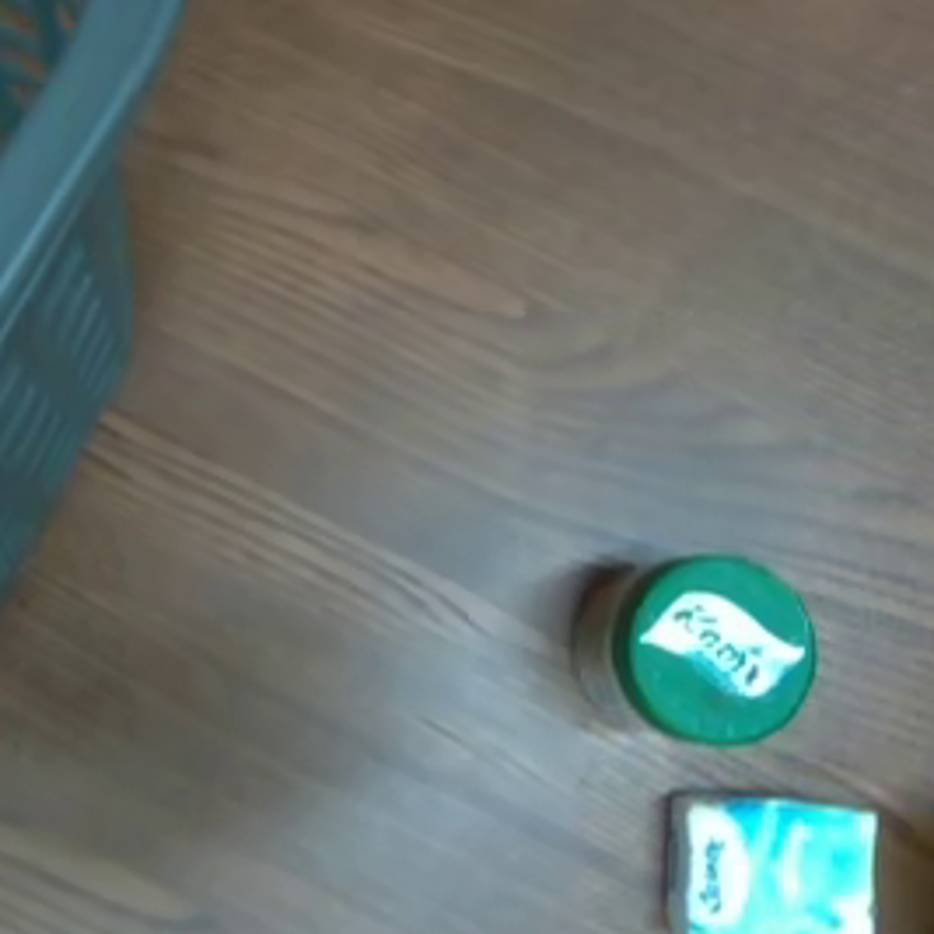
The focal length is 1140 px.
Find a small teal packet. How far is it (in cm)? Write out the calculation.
Position in the image: (771, 858)
Opposite edges: (669, 869), (872, 869)
Apparent span = 872 − 669 = 203 px
Actual span ≈ 7.8 cm
Depth = focal length × actual span ÷ apparent span = 1140 × 7.8 ÷ 203 = 43.8 cm
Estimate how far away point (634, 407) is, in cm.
48.5
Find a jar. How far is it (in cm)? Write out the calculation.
Position in the image: (694, 631)
Opposite edges: (575, 650), (816, 650)
Apparent span = 816 − 575 = 241 px
Actual span ≈ 9.0 cm
Depth = focal length × actual span ÷ apparent span = 1140 × 9.0 ÷ 241 = 42.6 cm
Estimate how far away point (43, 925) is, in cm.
44.9
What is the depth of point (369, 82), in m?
0.50
